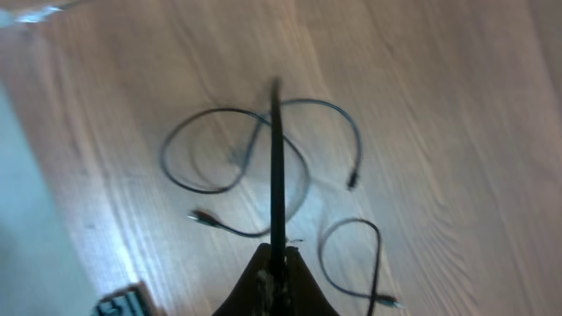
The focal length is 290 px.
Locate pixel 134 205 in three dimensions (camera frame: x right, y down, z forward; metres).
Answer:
(-0.212, 0.068, 0.409)

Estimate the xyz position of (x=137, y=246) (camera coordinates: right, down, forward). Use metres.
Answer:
(-0.210, 0.127, 0.413)

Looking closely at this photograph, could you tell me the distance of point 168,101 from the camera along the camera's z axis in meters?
0.410

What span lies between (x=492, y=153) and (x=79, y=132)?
64.7cm

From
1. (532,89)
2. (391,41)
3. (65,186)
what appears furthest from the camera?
(532,89)

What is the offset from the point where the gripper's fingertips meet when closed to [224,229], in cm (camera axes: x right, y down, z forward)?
(-8.5, 7.2, 33.1)

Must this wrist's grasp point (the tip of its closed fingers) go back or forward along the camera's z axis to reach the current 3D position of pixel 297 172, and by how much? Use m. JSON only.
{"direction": "forward", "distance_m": 0.342}

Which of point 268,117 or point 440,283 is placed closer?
point 268,117

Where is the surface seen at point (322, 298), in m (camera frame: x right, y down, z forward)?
(0.009, 0.030, 0.061)

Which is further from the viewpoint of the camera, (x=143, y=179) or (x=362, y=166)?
(x=362, y=166)

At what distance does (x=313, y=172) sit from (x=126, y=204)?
10.94 inches

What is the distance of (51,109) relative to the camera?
1.283 ft

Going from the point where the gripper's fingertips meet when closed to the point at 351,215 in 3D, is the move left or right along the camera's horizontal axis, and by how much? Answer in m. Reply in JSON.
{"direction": "right", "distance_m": 0.111}

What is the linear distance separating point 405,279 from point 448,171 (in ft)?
0.629

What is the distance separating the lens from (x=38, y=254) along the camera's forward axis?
39.5cm

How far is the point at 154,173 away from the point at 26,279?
8.92 inches

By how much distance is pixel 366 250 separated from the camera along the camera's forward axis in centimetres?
45.5

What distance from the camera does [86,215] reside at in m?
0.402

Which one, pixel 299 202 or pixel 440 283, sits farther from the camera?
pixel 440 283

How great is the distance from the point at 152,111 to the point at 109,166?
0.323 feet

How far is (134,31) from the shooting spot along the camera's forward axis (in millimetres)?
401

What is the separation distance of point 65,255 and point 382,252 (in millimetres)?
473

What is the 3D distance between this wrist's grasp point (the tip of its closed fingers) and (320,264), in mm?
381

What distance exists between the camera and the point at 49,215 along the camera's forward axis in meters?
0.396

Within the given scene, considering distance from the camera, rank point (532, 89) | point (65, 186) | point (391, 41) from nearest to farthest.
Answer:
1. point (65, 186)
2. point (391, 41)
3. point (532, 89)

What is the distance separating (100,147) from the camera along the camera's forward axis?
401 mm

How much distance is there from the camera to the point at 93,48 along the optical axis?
0.395m
